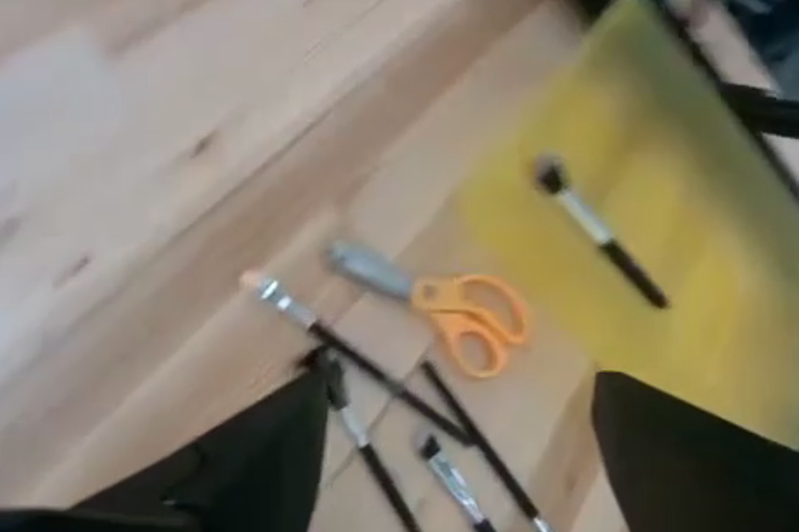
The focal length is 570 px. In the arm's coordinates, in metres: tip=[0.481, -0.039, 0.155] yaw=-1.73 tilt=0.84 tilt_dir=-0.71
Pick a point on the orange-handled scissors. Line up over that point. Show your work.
Orange-handled scissors: pixel (443, 296)
Spot straight below the gripper: (253, 454)
Offset right in the image ≈ 0.091 m
Offset up in the image ≈ 0.085 m
Image right, in the arm's axes = (cos(yaw), sin(yaw)) = (cos(-1.73), sin(-1.73)) = (-0.159, -0.987)
Image up, in the arm's axes = (-sin(yaw), cos(yaw)) = (0.987, -0.159)
Move = offset right × image right + offset up × image up = 0.091 × (-0.159, -0.987) + 0.085 × (0.987, -0.159) = (0.069, -0.103) m
New position = tip + move = (0.481, -0.039) + (0.069, -0.103) = (0.550, -0.142) m
Length of the move = √(0.069² + (-0.103)²) = 0.124 m
Lined up before the move (within 0.02 m)? 0.124 ≥ 0.02, so no
